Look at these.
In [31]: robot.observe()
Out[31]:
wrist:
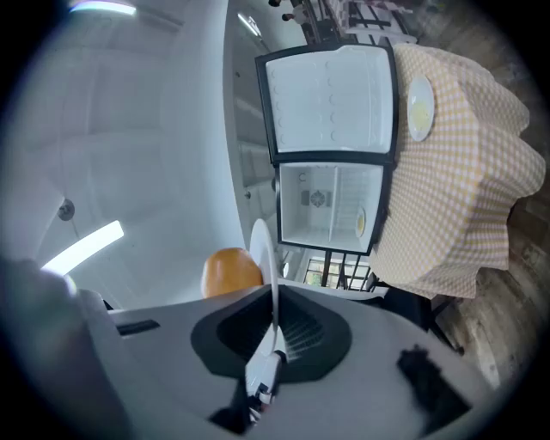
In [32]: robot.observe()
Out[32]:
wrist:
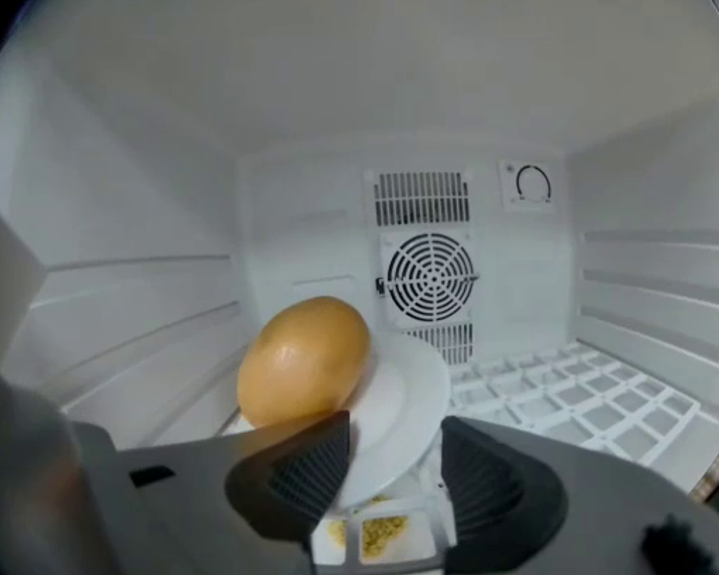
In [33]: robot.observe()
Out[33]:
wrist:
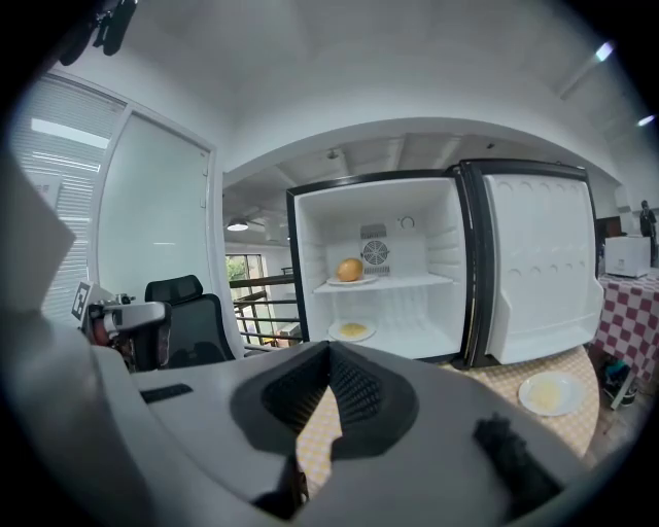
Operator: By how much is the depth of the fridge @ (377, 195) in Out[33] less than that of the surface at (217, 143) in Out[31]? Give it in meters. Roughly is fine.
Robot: 1.1
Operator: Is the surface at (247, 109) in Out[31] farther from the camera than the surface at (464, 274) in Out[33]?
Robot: yes
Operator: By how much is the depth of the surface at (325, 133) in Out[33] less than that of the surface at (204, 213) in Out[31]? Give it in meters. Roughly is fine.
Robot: 1.0
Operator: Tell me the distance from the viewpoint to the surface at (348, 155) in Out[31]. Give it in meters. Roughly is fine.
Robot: 0.4
